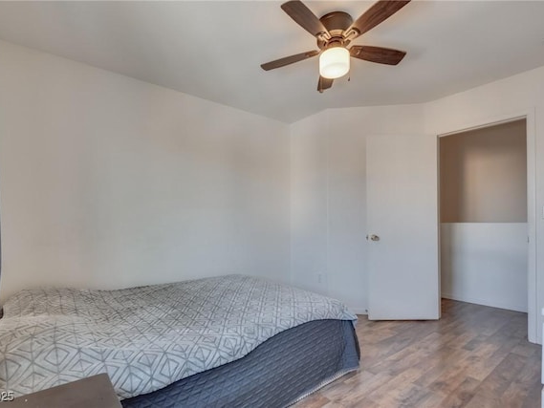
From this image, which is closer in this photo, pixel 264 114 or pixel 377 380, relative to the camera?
pixel 377 380

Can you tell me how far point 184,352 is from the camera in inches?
53.1

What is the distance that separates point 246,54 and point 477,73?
2050mm

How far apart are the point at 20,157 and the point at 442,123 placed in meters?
3.84

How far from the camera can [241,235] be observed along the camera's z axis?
3317mm

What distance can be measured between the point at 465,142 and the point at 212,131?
3.77m

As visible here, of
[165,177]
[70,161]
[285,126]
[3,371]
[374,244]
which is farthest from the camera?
[285,126]

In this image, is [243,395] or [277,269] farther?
[277,269]

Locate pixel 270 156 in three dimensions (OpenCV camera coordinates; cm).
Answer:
(-3, -61, 368)

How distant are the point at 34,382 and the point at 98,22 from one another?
2.01 meters

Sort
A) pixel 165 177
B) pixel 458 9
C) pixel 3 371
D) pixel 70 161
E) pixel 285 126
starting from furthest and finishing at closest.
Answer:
1. pixel 285 126
2. pixel 165 177
3. pixel 70 161
4. pixel 458 9
5. pixel 3 371

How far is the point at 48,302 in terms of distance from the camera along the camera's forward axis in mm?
1723

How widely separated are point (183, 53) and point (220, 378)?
221 cm

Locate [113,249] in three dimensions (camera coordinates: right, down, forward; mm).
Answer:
(-1327, 382, 2387)

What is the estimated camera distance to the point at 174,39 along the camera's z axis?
202cm

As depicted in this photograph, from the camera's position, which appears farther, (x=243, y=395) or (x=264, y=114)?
(x=264, y=114)

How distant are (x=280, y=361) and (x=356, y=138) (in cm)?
260

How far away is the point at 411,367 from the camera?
215 cm

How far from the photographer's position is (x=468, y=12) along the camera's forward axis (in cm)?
181

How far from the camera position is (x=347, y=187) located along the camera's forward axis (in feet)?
11.2

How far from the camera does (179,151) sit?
2822 millimetres

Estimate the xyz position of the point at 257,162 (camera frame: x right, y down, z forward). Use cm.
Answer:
(-18, -50, 353)

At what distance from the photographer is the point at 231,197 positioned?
3.24 metres
